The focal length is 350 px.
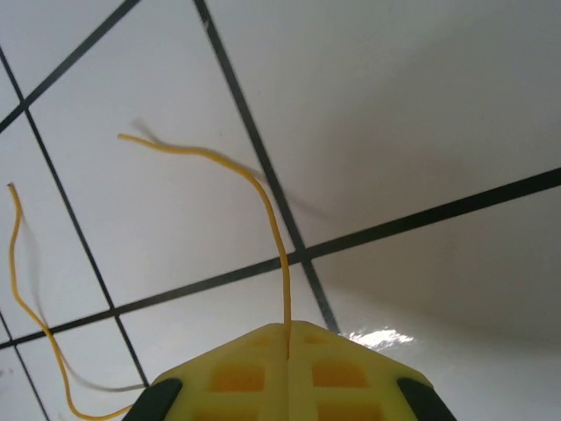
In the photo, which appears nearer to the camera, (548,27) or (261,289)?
(548,27)

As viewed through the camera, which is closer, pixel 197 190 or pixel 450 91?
pixel 450 91

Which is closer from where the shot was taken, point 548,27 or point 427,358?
point 548,27

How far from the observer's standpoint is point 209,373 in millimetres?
67

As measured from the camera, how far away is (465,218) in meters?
0.088

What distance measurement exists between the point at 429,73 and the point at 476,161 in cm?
2.4

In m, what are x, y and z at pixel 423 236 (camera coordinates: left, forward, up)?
(-0.039, 0.093, -0.006)

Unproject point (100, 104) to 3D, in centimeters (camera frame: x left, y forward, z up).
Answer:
(6.9, 13.2, 4.2)

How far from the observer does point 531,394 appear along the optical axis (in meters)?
0.090

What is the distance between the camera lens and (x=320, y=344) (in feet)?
0.255

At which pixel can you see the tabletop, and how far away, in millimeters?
(421, 105), 87 millimeters

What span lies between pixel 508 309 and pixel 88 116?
0.512 feet

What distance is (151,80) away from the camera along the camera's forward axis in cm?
12.0

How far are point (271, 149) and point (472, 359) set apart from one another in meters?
0.082

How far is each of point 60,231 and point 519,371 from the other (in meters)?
0.183

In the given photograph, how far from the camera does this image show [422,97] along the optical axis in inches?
3.39

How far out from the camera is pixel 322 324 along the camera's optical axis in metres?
0.112

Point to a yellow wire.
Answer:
(263, 197)

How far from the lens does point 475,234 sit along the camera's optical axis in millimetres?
88
